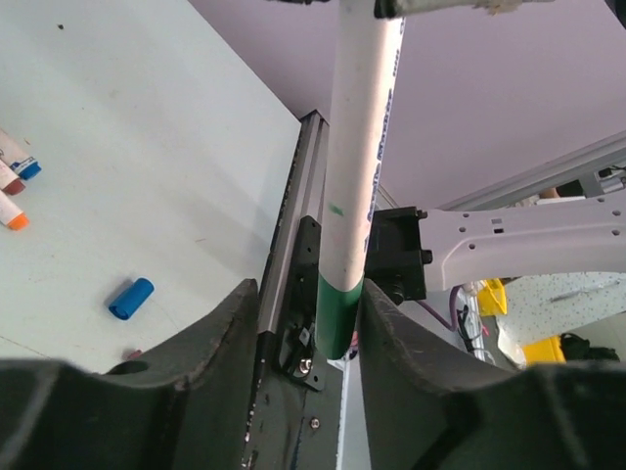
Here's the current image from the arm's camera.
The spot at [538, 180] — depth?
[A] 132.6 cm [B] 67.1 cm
[B]

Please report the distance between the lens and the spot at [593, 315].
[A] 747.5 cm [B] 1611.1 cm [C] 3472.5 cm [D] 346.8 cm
[D]

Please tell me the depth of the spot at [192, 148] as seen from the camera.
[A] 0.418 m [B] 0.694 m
[A]

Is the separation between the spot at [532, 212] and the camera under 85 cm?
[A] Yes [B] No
[A]

